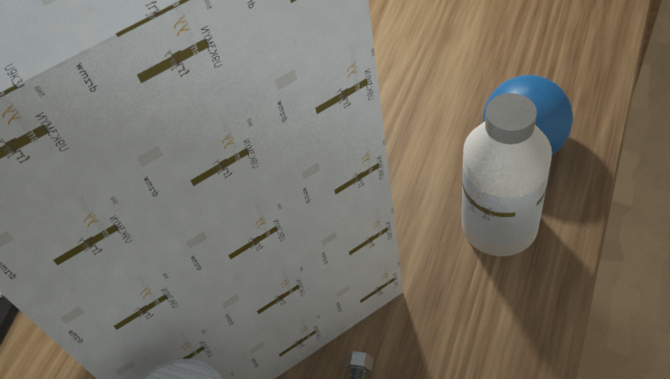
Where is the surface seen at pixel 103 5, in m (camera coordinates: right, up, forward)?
(-0.081, 0.065, 0.249)

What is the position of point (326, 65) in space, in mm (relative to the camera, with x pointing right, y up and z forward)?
(-4, 54, 307)

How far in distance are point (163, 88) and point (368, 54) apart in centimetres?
9.8

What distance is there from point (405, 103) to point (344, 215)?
0.241 metres

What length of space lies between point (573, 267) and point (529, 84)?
0.136 meters

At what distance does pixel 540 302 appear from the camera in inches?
19.31

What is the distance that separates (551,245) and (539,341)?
76 mm

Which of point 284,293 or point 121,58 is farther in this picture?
point 284,293

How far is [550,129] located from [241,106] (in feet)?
0.957

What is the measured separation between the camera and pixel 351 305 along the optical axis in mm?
475

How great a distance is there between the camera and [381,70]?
0.639 m

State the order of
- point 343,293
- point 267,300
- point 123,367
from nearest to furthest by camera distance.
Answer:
point 123,367 < point 267,300 < point 343,293

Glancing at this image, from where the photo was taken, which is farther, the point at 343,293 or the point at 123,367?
the point at 343,293

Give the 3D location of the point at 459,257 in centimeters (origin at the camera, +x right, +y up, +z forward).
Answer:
(9.1, -5.0, 51.9)

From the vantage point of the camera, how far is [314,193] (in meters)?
0.365

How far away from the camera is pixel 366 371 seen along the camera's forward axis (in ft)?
1.549

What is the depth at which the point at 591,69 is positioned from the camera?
0.607 m

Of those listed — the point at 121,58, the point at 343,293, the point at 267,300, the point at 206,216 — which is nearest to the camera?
the point at 121,58

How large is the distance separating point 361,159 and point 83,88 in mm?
160

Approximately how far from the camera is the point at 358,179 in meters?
0.379

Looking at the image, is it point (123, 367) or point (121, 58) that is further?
point (123, 367)

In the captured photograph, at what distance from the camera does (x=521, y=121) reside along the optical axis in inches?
16.67

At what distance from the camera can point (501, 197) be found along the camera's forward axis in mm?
456
